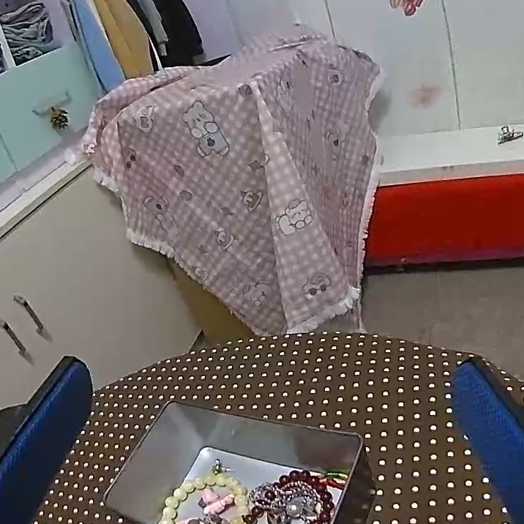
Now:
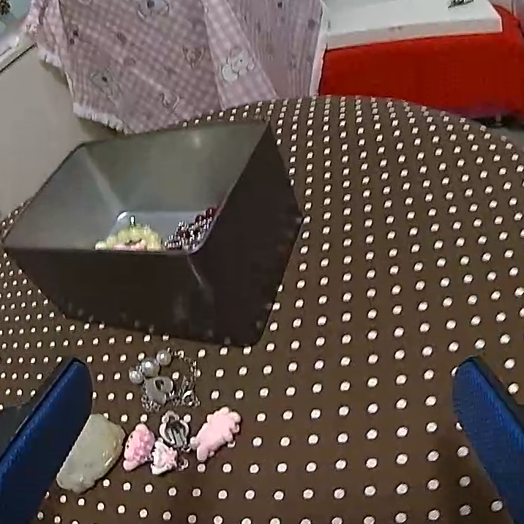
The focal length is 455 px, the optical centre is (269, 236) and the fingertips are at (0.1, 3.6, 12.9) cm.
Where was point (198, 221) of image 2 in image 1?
[281, 479]
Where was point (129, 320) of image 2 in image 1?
out of view
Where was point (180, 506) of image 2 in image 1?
out of view
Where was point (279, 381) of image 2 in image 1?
out of view
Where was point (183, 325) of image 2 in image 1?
out of view
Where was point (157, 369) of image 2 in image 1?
out of view
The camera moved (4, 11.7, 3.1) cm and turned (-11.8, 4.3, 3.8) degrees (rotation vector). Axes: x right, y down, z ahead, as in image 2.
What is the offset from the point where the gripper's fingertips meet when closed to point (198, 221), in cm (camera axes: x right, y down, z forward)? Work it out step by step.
In image 1: (281, 479)
Lens distortion: too large to triangulate
Depth by eye ≈ 27.9 cm
Right of the camera = (x - centre x) × depth / focal length = (198 - 269) × 27.9 / 455 = -4.4 cm
Down from the camera = (y - centre y) × depth / focal length = (221 - 236) × 27.9 / 455 = -0.9 cm
Offset = (right, down, depth) - fingertips = (-4.4, -0.9, 27.9) - (0.1, 3.6, 12.9) = (-4.5, -4.5, 15.0) cm
Is that point where the fingertips would close? no
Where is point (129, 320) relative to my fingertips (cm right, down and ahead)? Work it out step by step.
In image 1: out of view, so can't triangulate
Depth by eye ≈ 23.3 cm
Right of the camera ≈ -7.6 cm
Down from the camera ≈ 4.5 cm
Offset = (right, down, depth) - fingertips = (-7.6, 4.5, 23.3) - (0.1, 3.6, 12.9) = (-7.7, 0.9, 10.4) cm
Is that point where the fingertips would close? no
